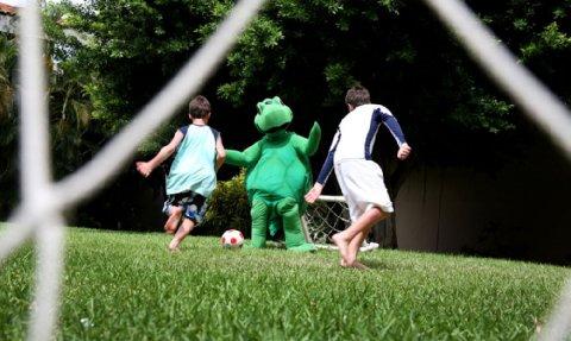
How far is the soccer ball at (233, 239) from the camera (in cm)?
715.2
